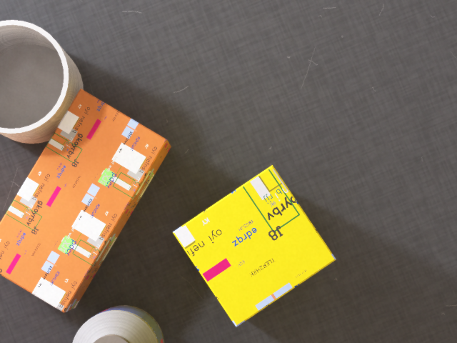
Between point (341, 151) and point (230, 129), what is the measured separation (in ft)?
0.260

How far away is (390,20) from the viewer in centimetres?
106.8

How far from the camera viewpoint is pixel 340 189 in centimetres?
106.2

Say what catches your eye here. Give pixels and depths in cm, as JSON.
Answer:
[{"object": "box", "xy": [77, 201], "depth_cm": 98.6}]

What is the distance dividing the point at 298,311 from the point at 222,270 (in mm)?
194

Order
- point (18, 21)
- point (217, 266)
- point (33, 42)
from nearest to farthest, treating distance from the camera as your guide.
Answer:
point (217, 266) < point (18, 21) < point (33, 42)

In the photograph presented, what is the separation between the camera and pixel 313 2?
3.504 feet

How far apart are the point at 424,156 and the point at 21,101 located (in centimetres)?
28.5

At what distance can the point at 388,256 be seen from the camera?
1060mm

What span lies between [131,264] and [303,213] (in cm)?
21.7

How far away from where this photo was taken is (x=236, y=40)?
3.500ft

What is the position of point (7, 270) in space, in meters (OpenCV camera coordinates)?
(-0.144, 0.064, 0.984)

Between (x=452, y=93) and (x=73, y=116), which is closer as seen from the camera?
(x=73, y=116)

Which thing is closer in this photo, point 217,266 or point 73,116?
point 217,266

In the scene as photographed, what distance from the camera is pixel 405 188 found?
41.82 inches

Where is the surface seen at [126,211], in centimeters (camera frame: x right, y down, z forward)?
(-6.7, 2.6, 100.4)

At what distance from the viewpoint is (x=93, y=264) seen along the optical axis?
99.1 cm

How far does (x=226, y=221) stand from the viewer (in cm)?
87.7
